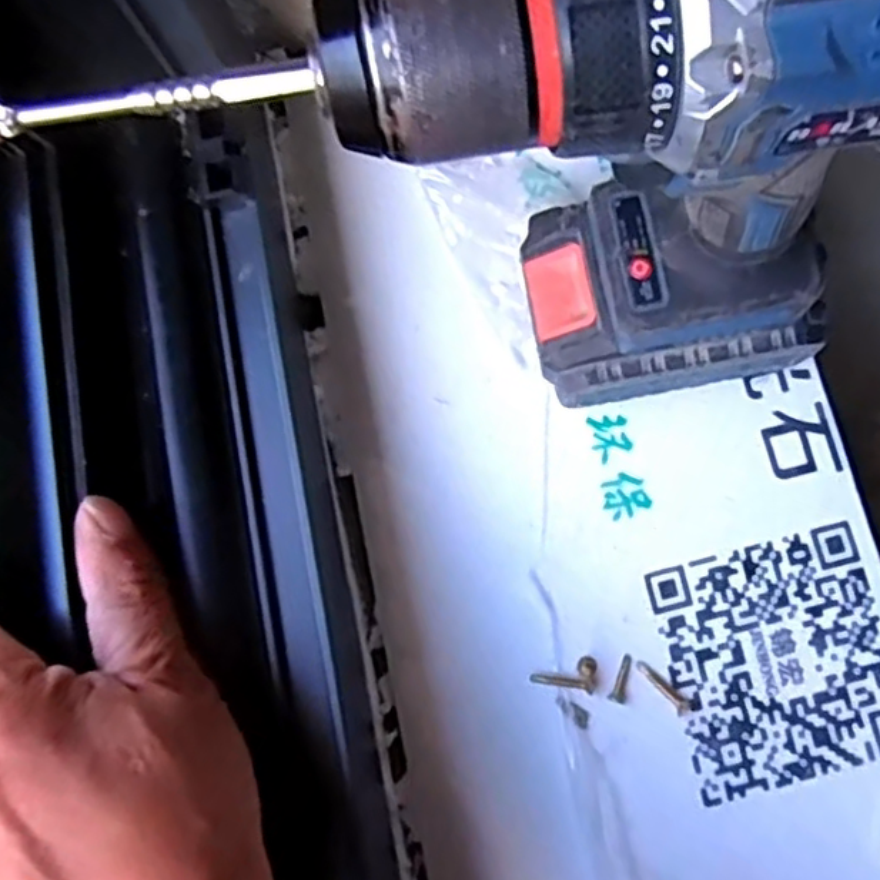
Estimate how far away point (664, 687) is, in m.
0.344
